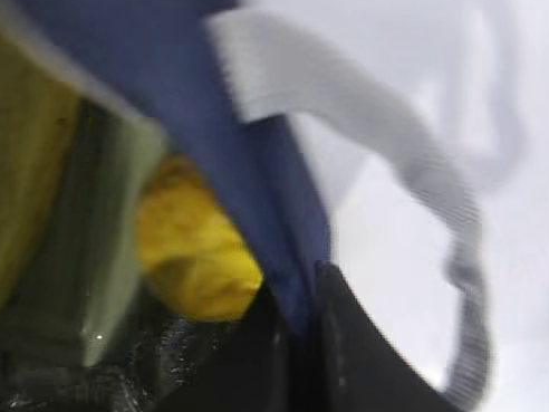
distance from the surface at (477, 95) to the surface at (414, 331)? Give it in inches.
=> 4.5 in
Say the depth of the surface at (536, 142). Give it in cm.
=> 24.3 cm
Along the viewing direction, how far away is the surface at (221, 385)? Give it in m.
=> 0.076 m
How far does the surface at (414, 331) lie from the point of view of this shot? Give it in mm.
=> 261 mm
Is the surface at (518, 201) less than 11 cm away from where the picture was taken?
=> no
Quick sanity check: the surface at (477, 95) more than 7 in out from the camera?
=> yes
